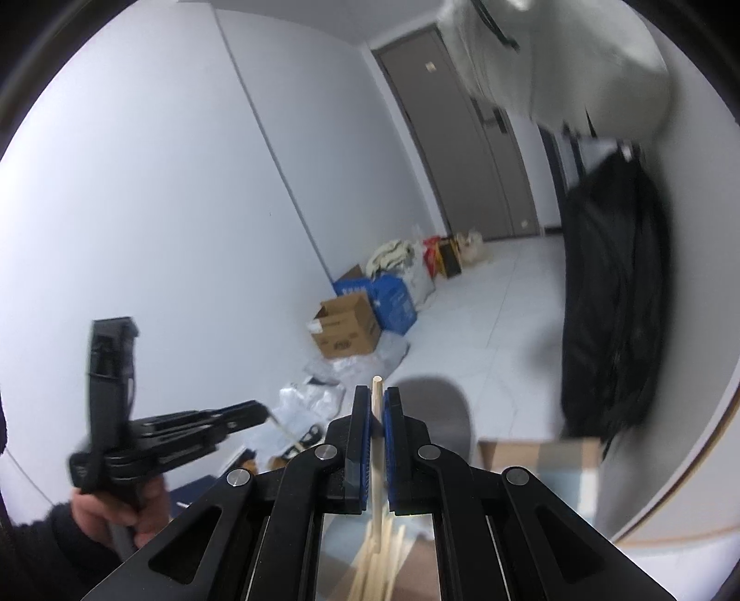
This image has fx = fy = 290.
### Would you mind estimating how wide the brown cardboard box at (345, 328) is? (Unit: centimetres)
It measures about 29.4 centimetres.

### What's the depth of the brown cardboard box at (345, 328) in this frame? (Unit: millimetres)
Roughly 1195 millimetres from the viewpoint.

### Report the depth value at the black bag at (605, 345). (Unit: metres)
Maybe 0.266 metres.

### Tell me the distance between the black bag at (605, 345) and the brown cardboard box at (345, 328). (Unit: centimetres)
About 101.8 centimetres, straight-line.

